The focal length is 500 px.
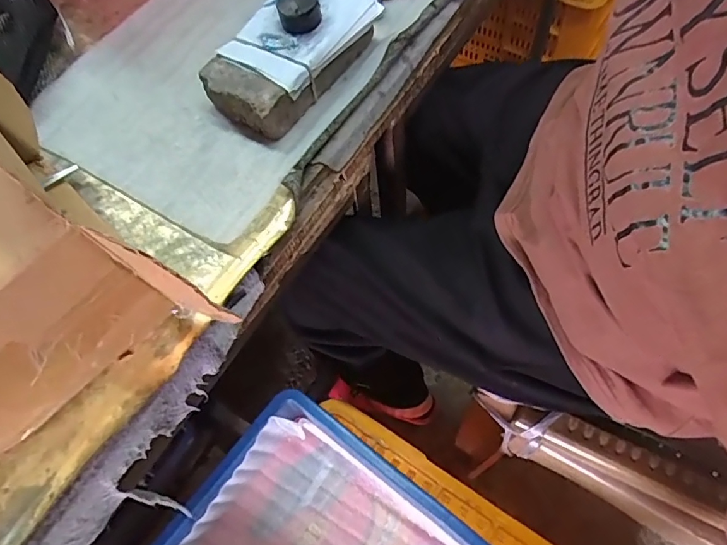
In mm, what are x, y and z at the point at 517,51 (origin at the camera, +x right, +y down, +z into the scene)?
(320, -459, 1033)

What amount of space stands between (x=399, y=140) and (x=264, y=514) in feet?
1.435

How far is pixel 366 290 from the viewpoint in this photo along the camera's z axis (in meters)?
0.455

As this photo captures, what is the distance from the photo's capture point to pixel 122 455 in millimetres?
355

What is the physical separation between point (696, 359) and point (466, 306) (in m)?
0.208

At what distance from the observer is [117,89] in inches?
19.71

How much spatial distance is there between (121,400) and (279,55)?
1.026 ft

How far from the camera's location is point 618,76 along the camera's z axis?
280 mm

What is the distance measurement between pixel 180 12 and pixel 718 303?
22.22 inches

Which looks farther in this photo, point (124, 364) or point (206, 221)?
point (206, 221)

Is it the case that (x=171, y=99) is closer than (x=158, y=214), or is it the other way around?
(x=158, y=214)

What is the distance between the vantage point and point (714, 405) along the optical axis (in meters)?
0.213

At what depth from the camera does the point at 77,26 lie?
551 millimetres

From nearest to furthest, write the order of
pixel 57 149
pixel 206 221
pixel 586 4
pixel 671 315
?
pixel 671 315 → pixel 206 221 → pixel 57 149 → pixel 586 4

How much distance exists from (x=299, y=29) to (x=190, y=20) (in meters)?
0.160

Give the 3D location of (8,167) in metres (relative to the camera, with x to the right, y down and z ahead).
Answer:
(-0.159, -0.047, 0.223)

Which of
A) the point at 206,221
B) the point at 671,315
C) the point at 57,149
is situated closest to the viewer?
the point at 671,315

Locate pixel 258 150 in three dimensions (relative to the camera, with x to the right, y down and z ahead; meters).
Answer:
(-0.094, -0.109, 0.447)

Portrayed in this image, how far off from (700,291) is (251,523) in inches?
19.88

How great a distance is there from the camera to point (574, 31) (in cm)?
89.8

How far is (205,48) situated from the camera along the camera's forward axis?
0.513m

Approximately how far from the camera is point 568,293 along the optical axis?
1.169ft

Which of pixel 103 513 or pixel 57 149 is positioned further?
pixel 57 149
